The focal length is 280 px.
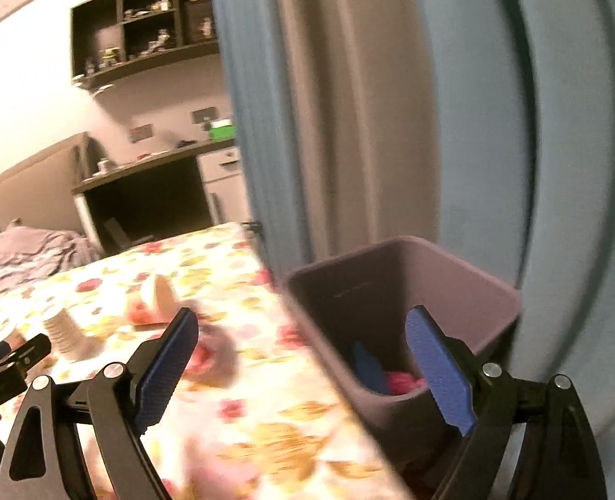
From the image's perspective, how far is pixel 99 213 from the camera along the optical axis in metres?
1.293

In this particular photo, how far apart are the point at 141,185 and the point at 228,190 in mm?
595

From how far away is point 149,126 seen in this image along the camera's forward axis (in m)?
1.586

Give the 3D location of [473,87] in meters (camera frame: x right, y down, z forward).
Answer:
(0.180, -0.171, 0.231)

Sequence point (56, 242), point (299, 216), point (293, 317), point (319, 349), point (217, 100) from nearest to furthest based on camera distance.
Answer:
point (319, 349)
point (293, 317)
point (299, 216)
point (56, 242)
point (217, 100)

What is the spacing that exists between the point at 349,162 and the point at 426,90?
0.187m

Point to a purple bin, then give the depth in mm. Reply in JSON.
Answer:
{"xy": [399, 304], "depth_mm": 471}

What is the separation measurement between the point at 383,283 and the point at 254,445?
31.4 cm

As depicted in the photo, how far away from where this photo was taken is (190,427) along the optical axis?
0.729 ft

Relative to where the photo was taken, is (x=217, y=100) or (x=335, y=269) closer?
(x=335, y=269)

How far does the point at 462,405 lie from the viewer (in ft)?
0.208

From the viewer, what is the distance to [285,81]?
498 mm

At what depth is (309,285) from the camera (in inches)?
15.30

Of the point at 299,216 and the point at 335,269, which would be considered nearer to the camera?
the point at 335,269

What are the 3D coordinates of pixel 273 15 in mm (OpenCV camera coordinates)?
(-67, -472, 430)

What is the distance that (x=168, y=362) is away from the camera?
0.084 meters

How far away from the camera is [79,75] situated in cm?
102.0

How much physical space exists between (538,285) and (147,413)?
0.324m
